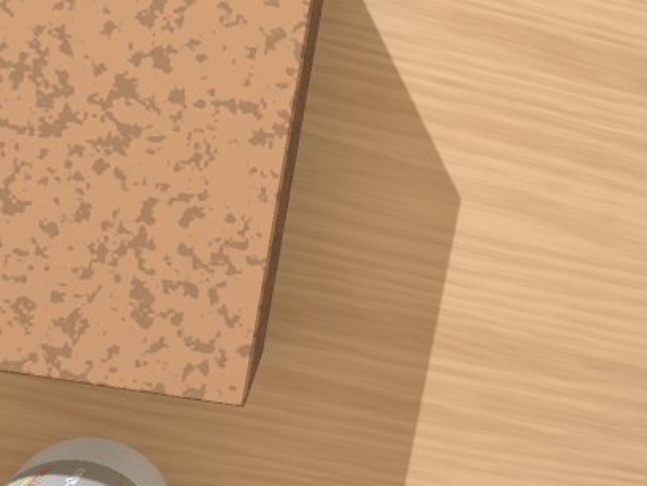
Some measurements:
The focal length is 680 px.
[request] distance from camera to the box at <90, 103>?
[a] 0.265 m
[b] 0.164 m
[c] 0.102 m
[d] 0.063 m
[reply] b
[request] what is distance of the point at <568, 337> to the camera
[a] 0.024 m
[b] 0.050 m
[c] 0.218 m
[d] 0.104 m
[reply] c
[request] Tell me the distance from the viewpoint to the point at <151, 30>.
[a] 0.161 m
[b] 0.089 m
[c] 0.027 m
[d] 0.049 m
[reply] a
[request] how far apart the box at <90, 103> and the point at <27, 110>
(in meters)
[reply] 0.014 m.
[request] what depth is the point at <27, 110> at
[a] 0.165 m
[b] 0.313 m
[reply] a
[request] Along the viewing direction, how far away is the point at <469, 21>?
[a] 0.395 m
[b] 0.203 m
[c] 0.766 m
[reply] b
[request] Find the depth of the point at <413, 466>.
[a] 0.136 m
[b] 0.226 m
[c] 0.376 m
[reply] b
[request] How much distance lies between the point at <568, 337> and the point at <483, 67>, point to point?
[a] 0.092 m
[b] 0.161 m
[c] 0.052 m
[d] 0.283 m
[reply] a
